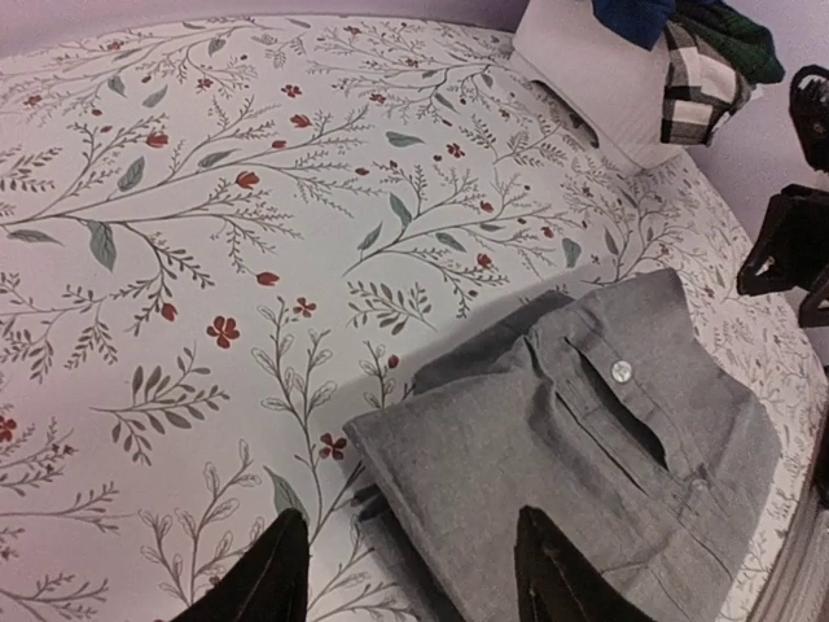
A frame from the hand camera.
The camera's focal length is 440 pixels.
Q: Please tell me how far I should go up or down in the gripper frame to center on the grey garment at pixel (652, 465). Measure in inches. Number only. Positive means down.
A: +3.1
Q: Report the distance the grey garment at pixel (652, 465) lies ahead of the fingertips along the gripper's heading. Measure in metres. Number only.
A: 0.085
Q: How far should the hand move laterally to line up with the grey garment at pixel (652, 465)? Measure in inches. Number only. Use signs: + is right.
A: +5.1
